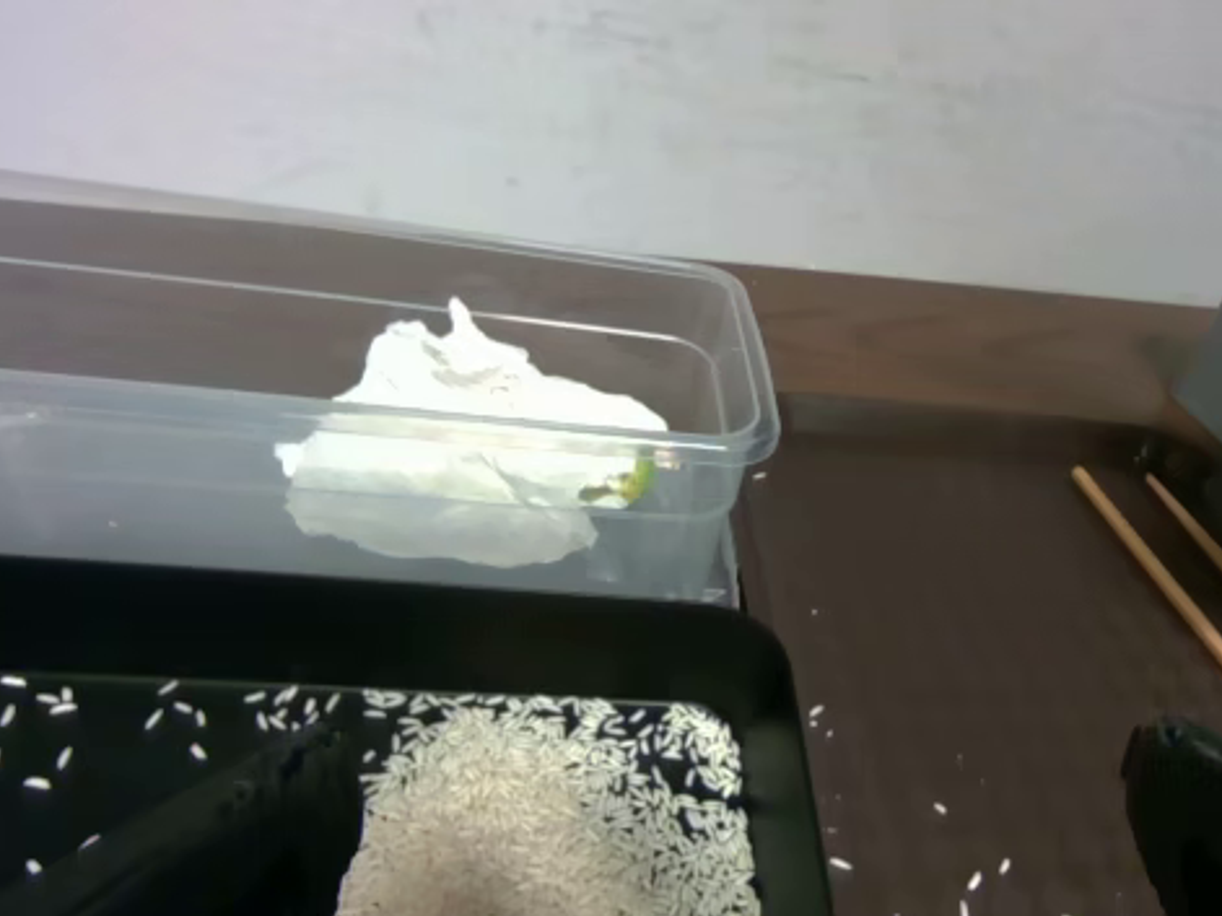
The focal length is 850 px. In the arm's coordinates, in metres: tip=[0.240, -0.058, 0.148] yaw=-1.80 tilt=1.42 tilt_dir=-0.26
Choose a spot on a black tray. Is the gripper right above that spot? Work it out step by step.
Black tray: pixel (105, 626)
Going straight down, the gripper lands: below the image
Offset right in the image ~ -0.165 m
Offset up in the image ~ 0.120 m
Image right, in the arm's axes = (cos(yaw), sin(yaw)) = (cos(-1.80), sin(-1.80)) = (-0.227, -0.974)
Image up, in the arm's axes = (-sin(yaw), cos(yaw)) = (0.974, -0.227)
Move = offset right * image right + offset up * image up = -0.165 * (-0.227, -0.974) + 0.120 * (0.974, -0.227) = (0.154, 0.133) m
New position = tip + move = (0.240, -0.058) + (0.154, 0.133) = (0.394, 0.075) m
Distance to move = sqrt(0.154**2 + 0.133**2) = 0.203 m
Lined up (within 0.02 m)? 0.203 >= 0.02, so no
